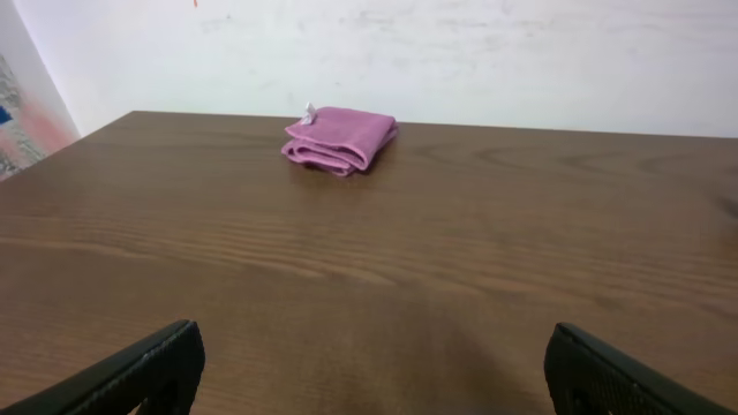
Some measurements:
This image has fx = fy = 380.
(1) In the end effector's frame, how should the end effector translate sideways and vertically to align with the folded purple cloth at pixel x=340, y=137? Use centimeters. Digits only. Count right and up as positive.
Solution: -3.9, -5.4
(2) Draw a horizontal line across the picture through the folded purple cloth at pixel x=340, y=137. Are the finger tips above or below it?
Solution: below
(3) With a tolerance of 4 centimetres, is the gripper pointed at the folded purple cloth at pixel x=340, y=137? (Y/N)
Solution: N
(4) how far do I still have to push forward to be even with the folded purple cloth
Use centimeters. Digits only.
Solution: 38.5
